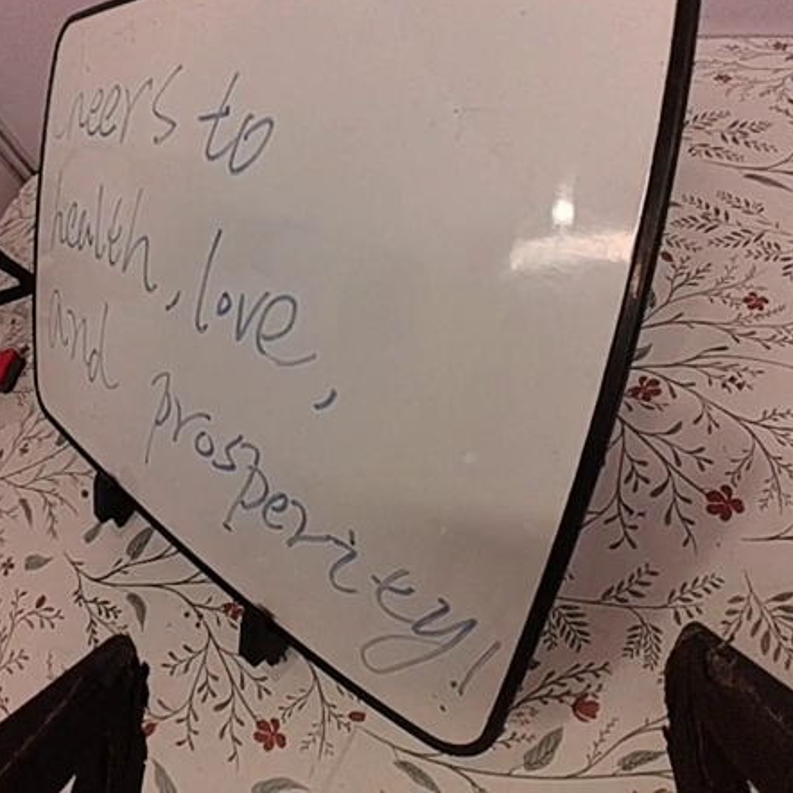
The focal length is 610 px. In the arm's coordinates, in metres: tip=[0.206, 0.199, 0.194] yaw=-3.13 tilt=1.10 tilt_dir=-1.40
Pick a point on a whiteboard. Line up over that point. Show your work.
Whiteboard: at (356, 173)
Going straight down, the gripper lands at: (517, 708)
Error right in the picture ≈ -0.017 m
Error up in the picture ≈ 0.156 m
Picture right, in the arm's axes = (cos(yaw), sin(yaw)) = (cos(-3.13), sin(-3.13)) = (-1.000, -0.012)
Picture up, in the arm's axes = (-sin(yaw), cos(yaw)) = (0.012, -1.000)
Move = error right * picture right + error up * picture up = -0.017 * (-1.000, -0.012) + 0.156 * (0.012, -1.000) = (0.019, -0.156) m
Target = tip + move = (0.206, 0.199) + (0.019, -0.156) = (0.225, 0.043) m
Distance to move = sqrt(0.019^2 + (-0.156)^2) = 0.157 m
Lined up before the move (within 0.02 m)? 0.157 >= 0.02, so no
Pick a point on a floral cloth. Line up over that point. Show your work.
Floral cloth: at (783, 492)
Going straight down, the gripper lands at: (517, 708)
Error right in the picture ≈ 0.134 m
Error up in the picture ≈ 0.081 m
Picture right, in the arm's axes = (cos(yaw), sin(yaw)) = (cos(-3.13), sin(-3.13)) = (-1.000, -0.012)
Picture up, in the arm's axes = (-sin(yaw), cos(yaw)) = (0.012, -1.000)
Move = error right * picture right + error up * picture up = 0.134 * (-1.000, -0.012) + 0.081 * (0.012, -1.000) = (-0.133, -0.083) m
Target = tip + move = (0.206, 0.199) + (-0.133, -0.083) = (0.073, 0.116) m
Distance to move = sqrt((-0.133)^2 + (-0.083)^2) = 0.157 m
Lined up before the move (within 0.02 m)? 0.157 >= 0.02, so no
